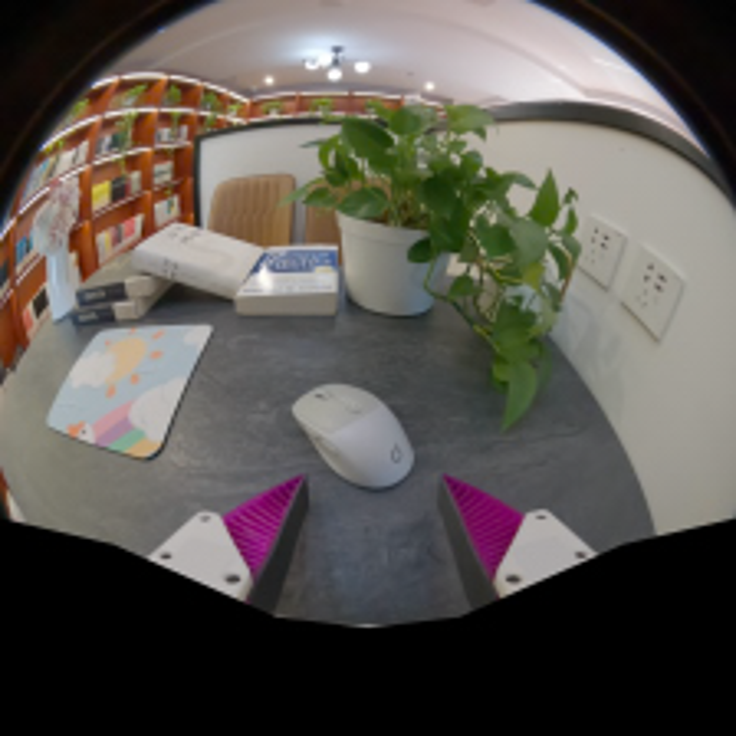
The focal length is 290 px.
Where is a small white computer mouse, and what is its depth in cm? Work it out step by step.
Location: (353, 432)
Edges: (323, 458), (390, 411)
Size in the image = sqrt((390 - 323)^2 + (458 - 411)^2) = 82 px
True size: about 6.1 cm
Distance from the camera = focal length * true size / size in the image = 290 * 6.1 / 82 = 21.6 cm
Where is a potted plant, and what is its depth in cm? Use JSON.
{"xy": [409, 188], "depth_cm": 24.1}
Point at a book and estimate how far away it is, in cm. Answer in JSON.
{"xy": [290, 280], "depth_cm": 38.0}
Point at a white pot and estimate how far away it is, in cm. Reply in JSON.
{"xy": [379, 274], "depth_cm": 34.2}
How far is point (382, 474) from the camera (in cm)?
19.4
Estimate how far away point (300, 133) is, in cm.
94.9
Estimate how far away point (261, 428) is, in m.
0.232
